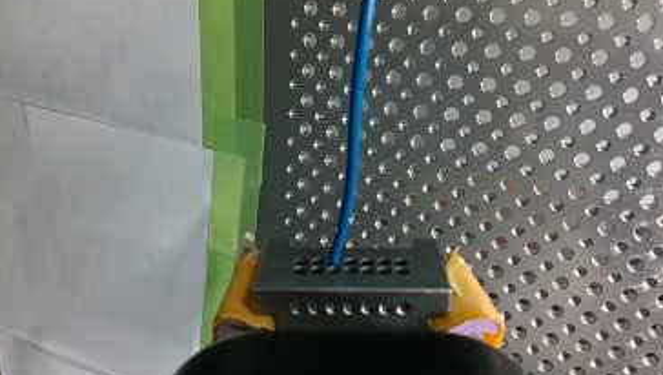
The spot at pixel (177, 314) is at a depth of 469 millimetres.
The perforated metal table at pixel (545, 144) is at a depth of 334 millimetres.
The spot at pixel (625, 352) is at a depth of 345 millimetres.
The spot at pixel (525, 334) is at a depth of 368 millimetres.
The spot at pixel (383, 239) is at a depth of 384 millimetres.
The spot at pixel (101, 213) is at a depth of 477 millimetres.
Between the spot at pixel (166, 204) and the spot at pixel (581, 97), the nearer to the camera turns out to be the spot at pixel (581, 97).
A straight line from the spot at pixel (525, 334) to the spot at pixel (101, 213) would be 355 millimetres long.
